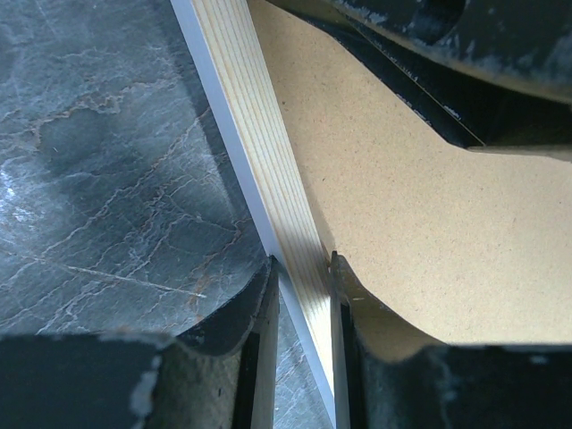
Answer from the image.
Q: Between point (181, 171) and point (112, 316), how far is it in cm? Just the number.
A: 5.5
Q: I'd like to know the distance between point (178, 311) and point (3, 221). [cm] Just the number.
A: 6.1
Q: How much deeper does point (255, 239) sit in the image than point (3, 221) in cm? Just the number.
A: 3.6
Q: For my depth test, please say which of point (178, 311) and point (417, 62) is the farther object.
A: point (178, 311)
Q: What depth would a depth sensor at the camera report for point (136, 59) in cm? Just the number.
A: 11.7
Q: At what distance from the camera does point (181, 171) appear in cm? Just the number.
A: 13.2
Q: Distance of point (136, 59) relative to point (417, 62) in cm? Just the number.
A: 8.1
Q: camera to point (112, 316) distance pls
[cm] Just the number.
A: 13.5
